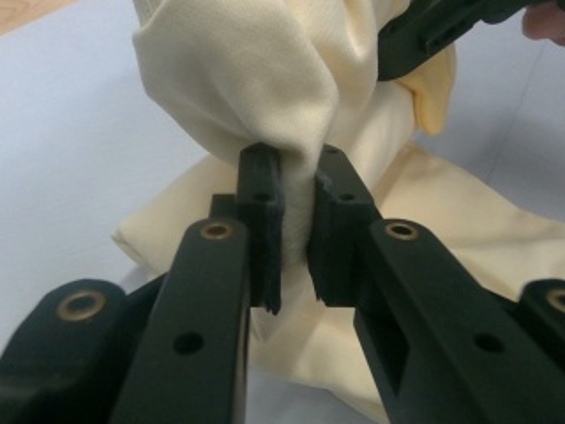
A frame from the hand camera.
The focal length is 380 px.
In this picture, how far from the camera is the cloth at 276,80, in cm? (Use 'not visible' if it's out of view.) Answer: 9.2
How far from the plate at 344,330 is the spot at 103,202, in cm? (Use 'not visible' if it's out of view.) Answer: not visible
